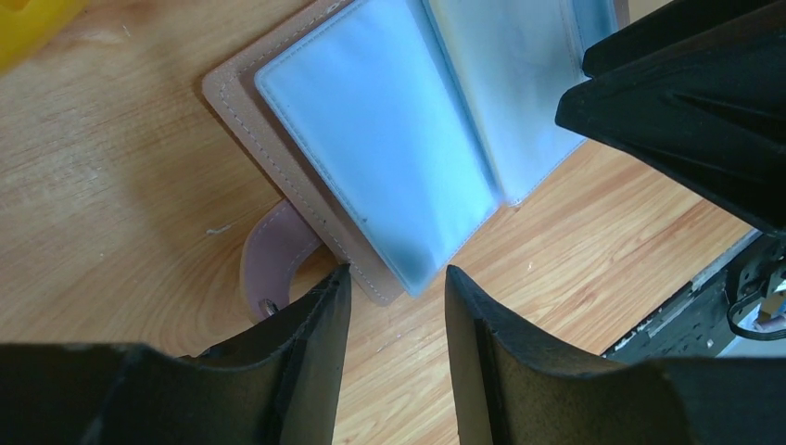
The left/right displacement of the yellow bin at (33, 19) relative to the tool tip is 6 cm left.
